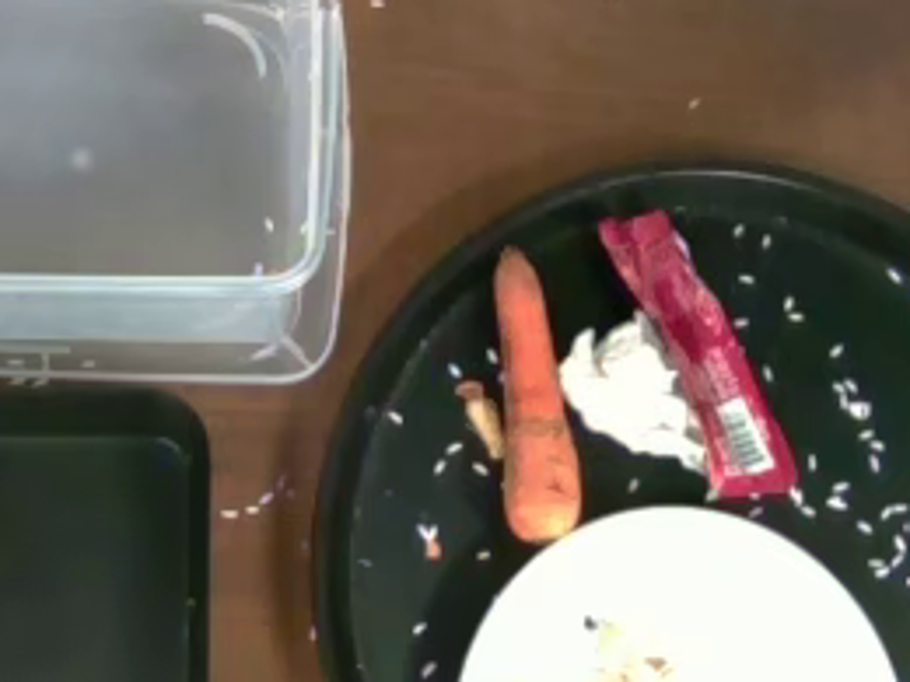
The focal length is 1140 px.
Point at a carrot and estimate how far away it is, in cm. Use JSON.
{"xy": [544, 456], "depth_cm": 45.6}
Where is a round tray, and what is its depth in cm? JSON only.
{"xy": [817, 264], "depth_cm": 52.4}
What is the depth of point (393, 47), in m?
0.52
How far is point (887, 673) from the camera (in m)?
0.46
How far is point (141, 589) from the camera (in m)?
0.45
